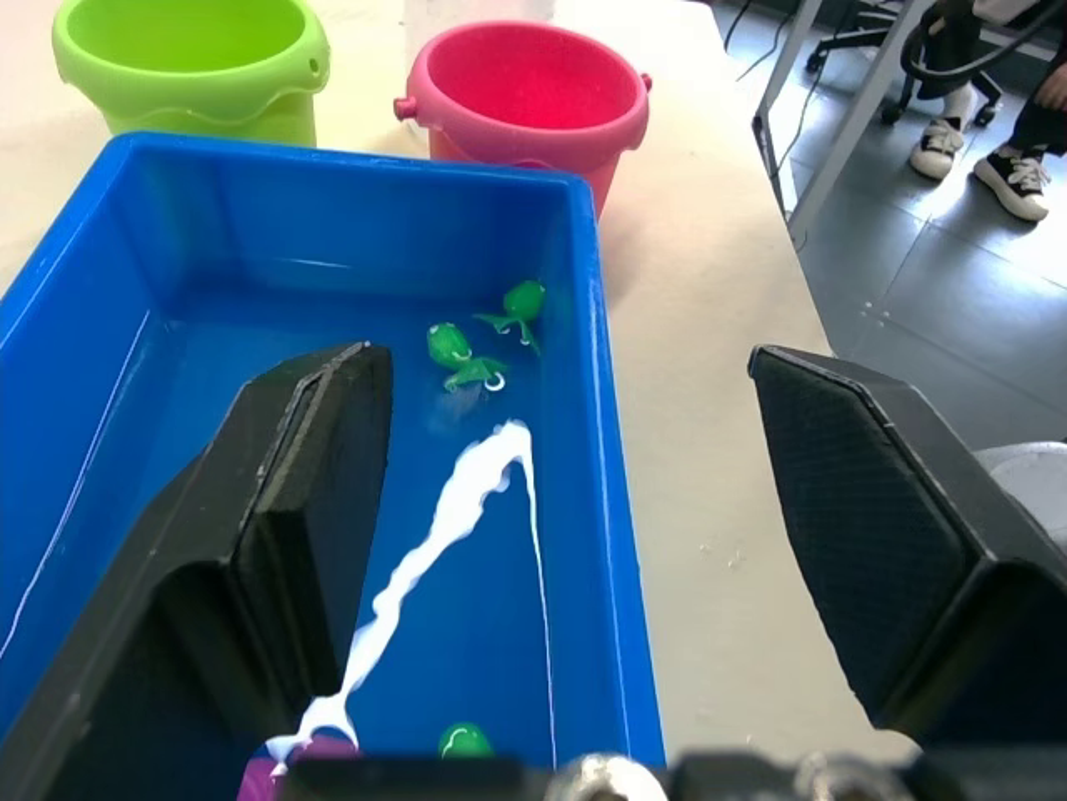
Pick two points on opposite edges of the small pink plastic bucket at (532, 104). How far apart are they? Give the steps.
True size ≈ 11.0 cm
Edge pixels: (414, 64), (638, 141)
Size in the image = √((638 - 414)² + (141 - 64)²) = 237 px
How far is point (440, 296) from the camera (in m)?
0.299
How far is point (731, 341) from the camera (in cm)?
36.2
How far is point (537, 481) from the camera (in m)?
0.260
